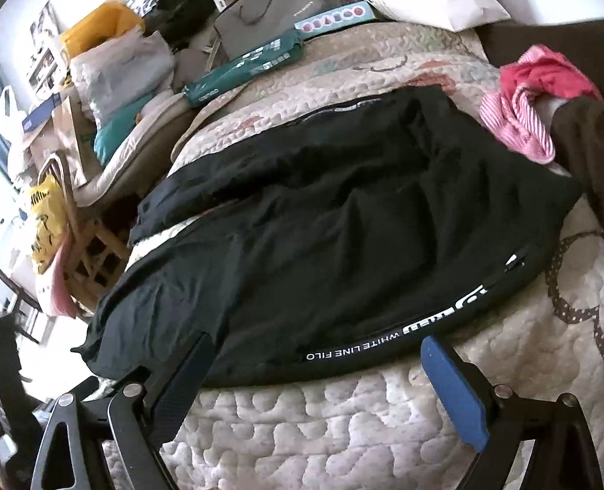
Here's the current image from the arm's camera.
The surface at [510, 168] — depth?

about 14.5 cm

From where this photo was taken, how far away is the green box at pixel [251, 65]?

about 52.6 cm

What's the z-distance of the surface at [270, 427] from the camera?

about 13.2 cm

